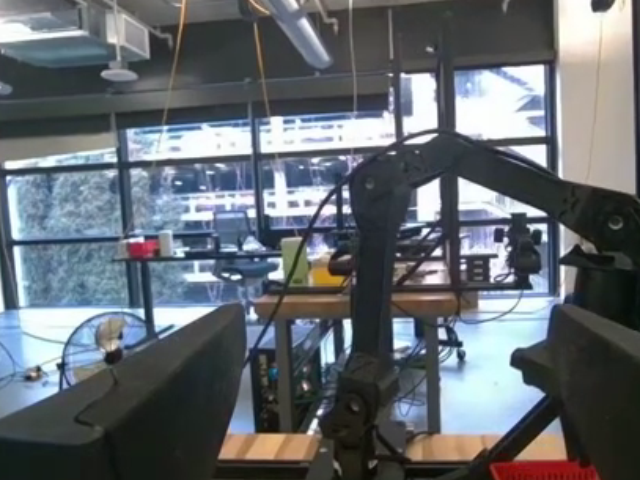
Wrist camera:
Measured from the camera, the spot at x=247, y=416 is 2820 millimeters away.
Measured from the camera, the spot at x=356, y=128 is 4378 millimeters away.
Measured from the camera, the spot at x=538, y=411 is 575 millimeters away.
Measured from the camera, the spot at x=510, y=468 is 579 millimeters away.
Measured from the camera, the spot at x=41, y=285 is 5049 millimeters away.
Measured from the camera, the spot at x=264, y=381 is 2571 millimeters away.
